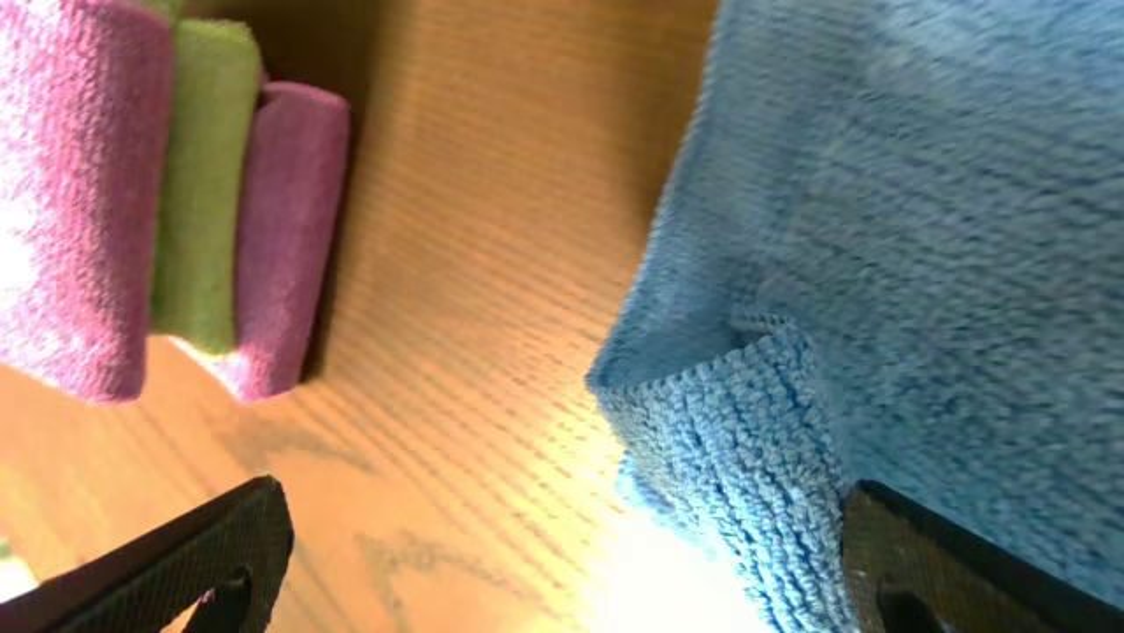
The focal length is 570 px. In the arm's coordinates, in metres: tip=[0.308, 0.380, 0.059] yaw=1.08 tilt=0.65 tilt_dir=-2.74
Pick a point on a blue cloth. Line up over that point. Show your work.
Blue cloth: at (868, 334)
Where the gripper would land: (633, 471)
Offset right in the image ≈ 0.043 m
Offset up in the image ≈ 0.030 m
Image right, in the arm's axes = (cos(yaw), sin(yaw)) = (cos(1.08), sin(1.08)) = (0.471, 0.882)
Image up, in the arm's axes = (-sin(yaw), cos(yaw)) = (-0.882, 0.471)
Move = offset right × image right + offset up × image up = 0.043 × (0.471, 0.882) + 0.030 × (-0.882, 0.471) = (-0.006, 0.052) m
New position = tip + move = (0.308, 0.380) + (-0.006, 0.052) = (0.302, 0.432) m
Length of the move = √((-0.006)² + 0.052²) = 0.052 m
Lined up to begin with (within 0.02 m)? 0.052 ≥ 0.02, so no
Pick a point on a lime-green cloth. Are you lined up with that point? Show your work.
Lime-green cloth: at (216, 50)
Where the gripper would land: (633, 471)
Offset right in the image ≈ -0.144 m
Offset up in the image ≈ 0.116 m
Image right, in the arm's axes = (cos(yaw), sin(yaw)) = (cos(1.08), sin(1.08)) = (0.471, 0.882)
Image up, in the arm's axes = (-sin(yaw), cos(yaw)) = (-0.882, 0.471)
Move = offset right × image right + offset up × image up = -0.144 × (0.471, 0.882) + 0.116 × (-0.882, 0.471) = (-0.170, -0.072) m
New position = tip + move = (0.308, 0.380) + (-0.170, -0.072) = (0.138, 0.308) m
Length of the move = √((-0.170)² + (-0.072)²) = 0.185 m
Lined up (within 0.02 m)? 0.185 ≥ 0.02, so no
